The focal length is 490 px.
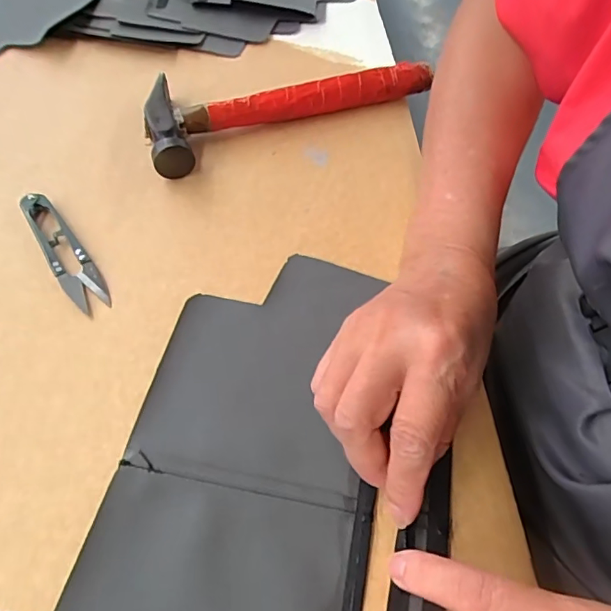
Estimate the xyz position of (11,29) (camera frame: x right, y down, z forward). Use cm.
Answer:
(-29.7, -27.9, 50.0)

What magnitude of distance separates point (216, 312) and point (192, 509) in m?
0.111

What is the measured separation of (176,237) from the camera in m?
0.333

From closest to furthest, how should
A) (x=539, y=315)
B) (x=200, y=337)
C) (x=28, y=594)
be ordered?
(x=28, y=594), (x=200, y=337), (x=539, y=315)

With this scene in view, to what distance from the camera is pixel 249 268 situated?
0.323 meters

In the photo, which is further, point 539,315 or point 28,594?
point 539,315

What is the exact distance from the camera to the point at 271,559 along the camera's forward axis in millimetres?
237

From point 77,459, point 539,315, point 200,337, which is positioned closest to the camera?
point 77,459

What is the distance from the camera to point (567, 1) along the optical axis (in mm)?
251

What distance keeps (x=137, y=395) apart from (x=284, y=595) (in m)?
0.124

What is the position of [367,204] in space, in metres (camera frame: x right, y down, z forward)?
(0.045, -0.073, 0.351)

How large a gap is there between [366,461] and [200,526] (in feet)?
0.285

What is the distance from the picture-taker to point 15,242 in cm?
32.7

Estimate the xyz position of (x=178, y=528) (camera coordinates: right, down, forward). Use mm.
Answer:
(-60, 107, 242)

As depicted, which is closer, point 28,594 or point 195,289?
point 28,594

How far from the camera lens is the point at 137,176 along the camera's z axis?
366 millimetres

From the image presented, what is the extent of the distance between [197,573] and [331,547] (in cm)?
6.3

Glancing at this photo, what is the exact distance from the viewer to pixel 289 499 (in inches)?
9.77

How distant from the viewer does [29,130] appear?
1.260 ft

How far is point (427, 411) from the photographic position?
21.4 cm

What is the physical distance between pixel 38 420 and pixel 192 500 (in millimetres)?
92

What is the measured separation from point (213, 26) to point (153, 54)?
6.6cm

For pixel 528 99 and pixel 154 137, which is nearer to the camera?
pixel 528 99
